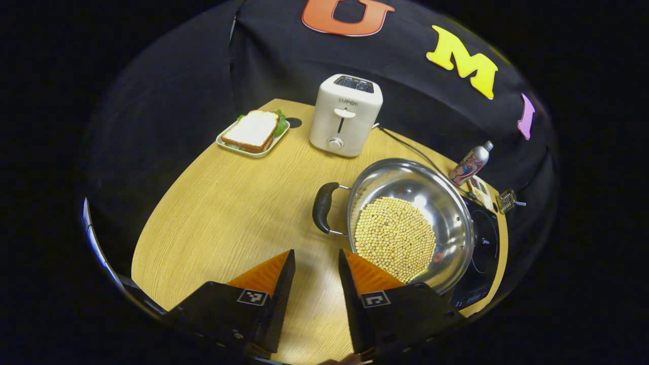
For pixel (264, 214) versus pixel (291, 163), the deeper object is pixel (291, 163).
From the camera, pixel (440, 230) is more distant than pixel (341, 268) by 0.121m.
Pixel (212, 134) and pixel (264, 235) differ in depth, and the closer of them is pixel (264, 235).
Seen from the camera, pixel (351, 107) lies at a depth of 0.239m.
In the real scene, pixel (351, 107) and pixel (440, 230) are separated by 0.308m, point to point.
